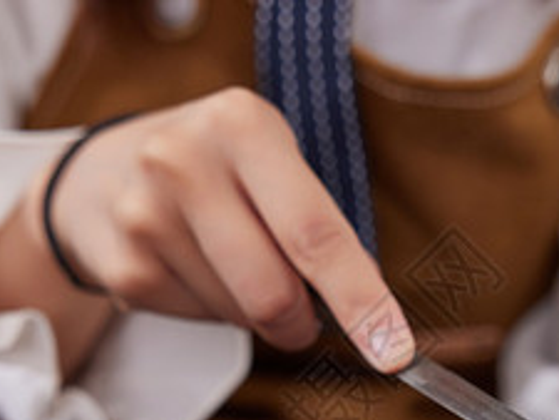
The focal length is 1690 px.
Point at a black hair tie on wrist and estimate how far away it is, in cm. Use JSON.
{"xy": [50, 197], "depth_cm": 57.8}
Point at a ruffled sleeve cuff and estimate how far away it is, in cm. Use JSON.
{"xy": [23, 356], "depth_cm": 61.1}
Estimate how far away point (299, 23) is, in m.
0.599
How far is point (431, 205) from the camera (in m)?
0.648
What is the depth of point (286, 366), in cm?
53.3
